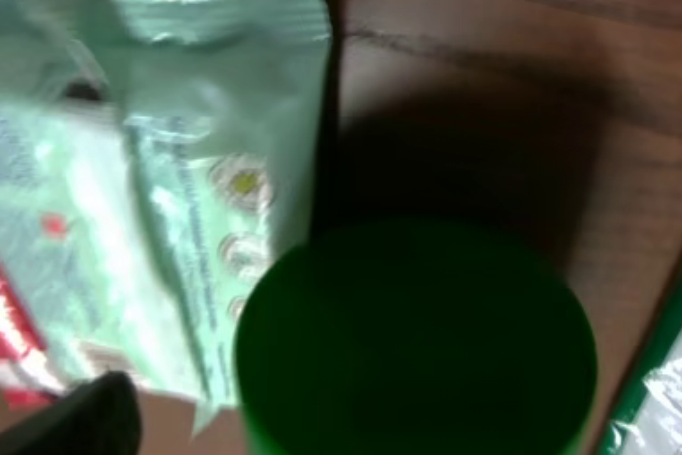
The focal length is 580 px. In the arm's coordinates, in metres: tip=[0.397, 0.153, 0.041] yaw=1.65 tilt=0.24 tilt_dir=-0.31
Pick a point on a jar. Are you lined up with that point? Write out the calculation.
Jar: pixel (416, 350)
Going straight down, the gripper lands at: (403, 420)
Offset right in the image ≈ 0.001 m
Offset up in the image ≈ 0.004 m
Image right, in the arm's axes = (cos(yaw), sin(yaw)) = (cos(1.65), sin(1.65)) = (-0.079, 0.997)
Image up, in the arm's axes = (-sin(yaw), cos(yaw)) = (-0.997, -0.079)
Move = offset right × image right + offset up × image up = 0.001 × (-0.079, 0.997) + 0.004 × (-0.997, -0.079) = (-0.004, 0.001) m
New position = tip + move = (0.397, 0.153) + (-0.004, 0.001) = (0.393, 0.154) m
Distance to move = √((-0.004)² + 0.001²) = 0.004 m
Lined up (within 0.02 m)? 0.004 < 0.02, so yes
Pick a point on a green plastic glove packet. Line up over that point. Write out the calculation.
Green plastic glove packet: pixel (113, 104)
Going straight down, the gripper lands at: (403, 420)
Offset right in the image ≈ -0.052 m
Offset up in the image ≈ 0.039 m
Image right, in the arm's axes = (cos(yaw), sin(yaw)) = (cos(1.65), sin(1.65)) = (-0.079, 0.997)
Image up, in the arm's axes = (-sin(yaw), cos(yaw)) = (-0.997, -0.079)
Move = offset right × image right + offset up × image up = -0.052 × (-0.079, 0.997) + 0.039 × (-0.997, -0.079) = (-0.035, -0.055) m
New position = tip + move = (0.397, 0.153) + (-0.035, -0.055) = (0.362, 0.098) m
Distance to move = √((-0.035)² + (-0.055)²) = 0.065 m
Lined up already (within 0.02 m)? 0.065 ≥ 0.02, so no
